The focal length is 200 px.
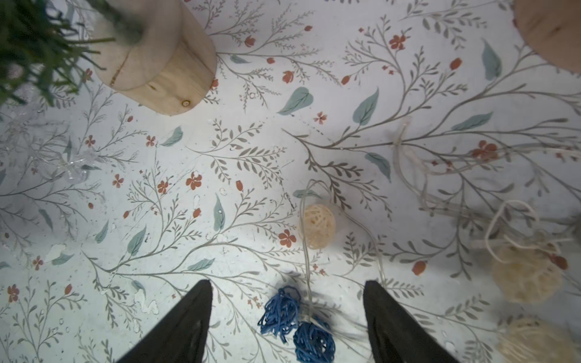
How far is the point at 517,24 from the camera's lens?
0.512ft

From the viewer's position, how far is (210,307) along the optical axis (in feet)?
0.32

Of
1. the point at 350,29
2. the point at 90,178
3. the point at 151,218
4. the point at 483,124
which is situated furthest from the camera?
the point at 90,178

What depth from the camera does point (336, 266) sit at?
16.6cm

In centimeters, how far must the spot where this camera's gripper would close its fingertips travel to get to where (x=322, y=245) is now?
7.9

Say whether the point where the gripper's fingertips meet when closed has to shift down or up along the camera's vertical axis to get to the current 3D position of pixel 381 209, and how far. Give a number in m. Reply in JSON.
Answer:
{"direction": "up", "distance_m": 0.027}

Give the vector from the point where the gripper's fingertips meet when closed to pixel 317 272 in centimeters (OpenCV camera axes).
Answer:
(2.4, 2.3, 7.3)

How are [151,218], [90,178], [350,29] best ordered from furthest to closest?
[90,178], [151,218], [350,29]

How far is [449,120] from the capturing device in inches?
6.28

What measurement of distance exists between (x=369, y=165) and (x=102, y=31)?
26.4cm

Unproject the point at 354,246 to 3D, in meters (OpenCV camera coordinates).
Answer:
(0.054, 0.052, 0.164)

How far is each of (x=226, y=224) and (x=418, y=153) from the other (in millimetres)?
173

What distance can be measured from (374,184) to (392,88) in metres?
0.08

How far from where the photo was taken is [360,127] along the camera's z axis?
0.568ft

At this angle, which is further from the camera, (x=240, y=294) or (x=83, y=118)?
(x=83, y=118)

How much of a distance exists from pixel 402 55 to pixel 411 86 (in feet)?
0.09

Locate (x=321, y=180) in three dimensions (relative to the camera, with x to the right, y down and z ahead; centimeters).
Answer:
(2.9, 0.2, 17.5)

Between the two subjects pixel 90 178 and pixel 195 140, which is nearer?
pixel 195 140

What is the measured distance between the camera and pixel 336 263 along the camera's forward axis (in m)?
0.17

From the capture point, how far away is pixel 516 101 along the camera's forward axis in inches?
5.96

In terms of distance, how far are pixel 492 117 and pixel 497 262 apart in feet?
0.33

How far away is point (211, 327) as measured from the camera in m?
0.18

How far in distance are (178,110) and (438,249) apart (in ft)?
0.85

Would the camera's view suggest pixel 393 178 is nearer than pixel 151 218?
Yes

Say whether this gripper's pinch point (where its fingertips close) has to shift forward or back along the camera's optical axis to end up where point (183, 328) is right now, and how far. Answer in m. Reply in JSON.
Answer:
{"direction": "back", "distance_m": 0.024}

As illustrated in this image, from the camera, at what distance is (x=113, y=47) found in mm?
178

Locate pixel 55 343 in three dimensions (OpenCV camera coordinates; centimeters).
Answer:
(-24.6, 16.4, 21.4)
